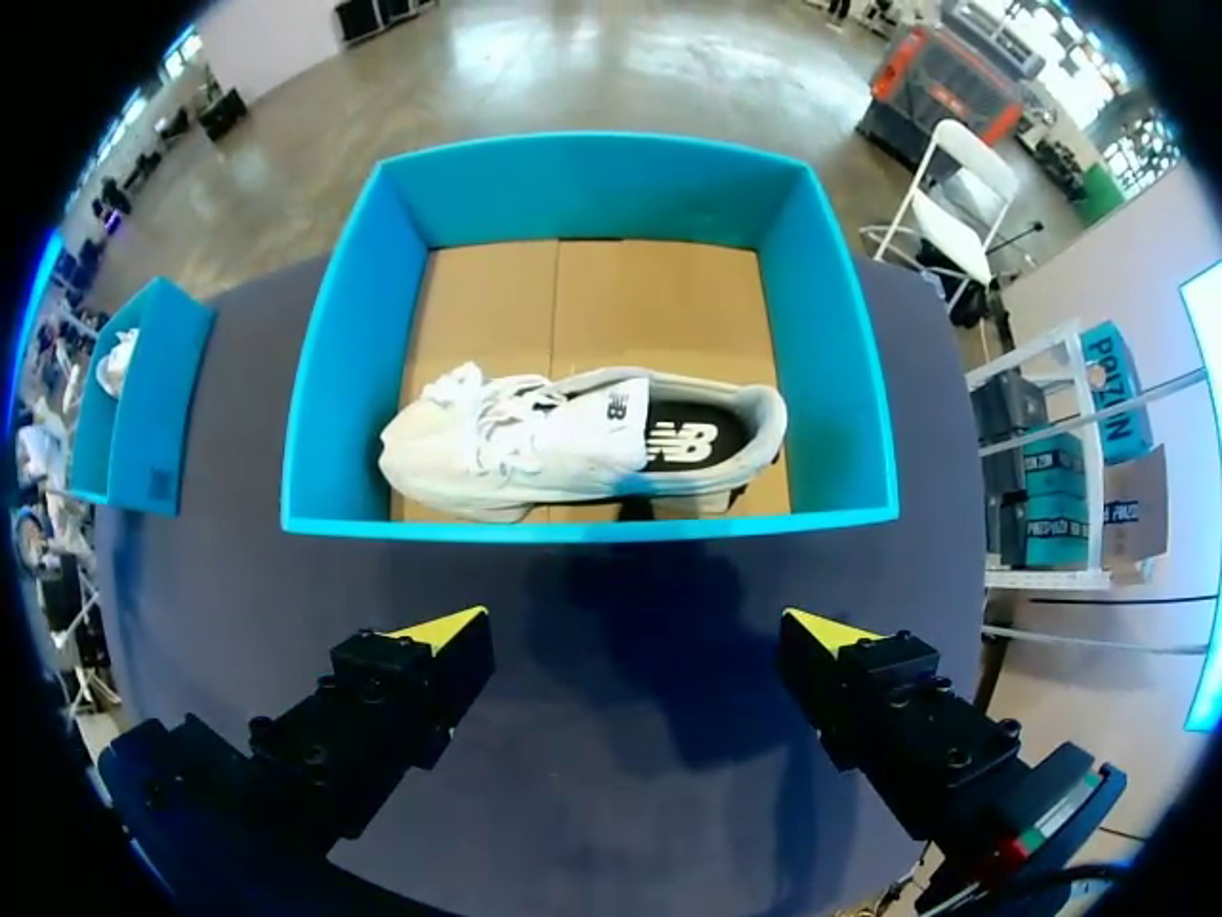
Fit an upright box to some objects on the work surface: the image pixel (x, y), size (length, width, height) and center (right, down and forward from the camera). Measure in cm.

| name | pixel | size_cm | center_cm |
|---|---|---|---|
| blue box | [350, 365] | [38.4, 31.0, 13.7] | [-1.9, -10.0, 28.3] |

